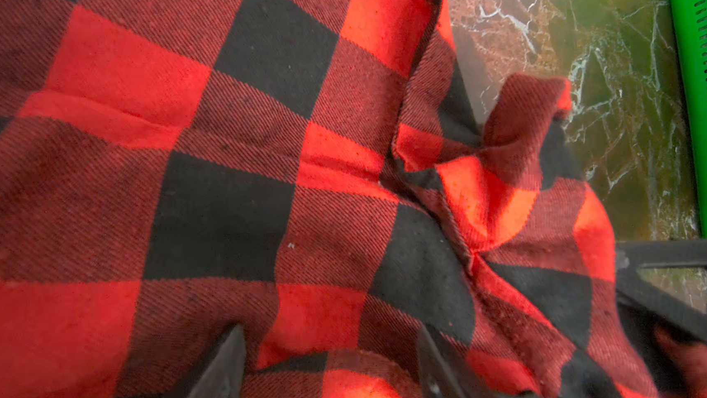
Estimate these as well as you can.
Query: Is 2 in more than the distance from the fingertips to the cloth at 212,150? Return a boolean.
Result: False
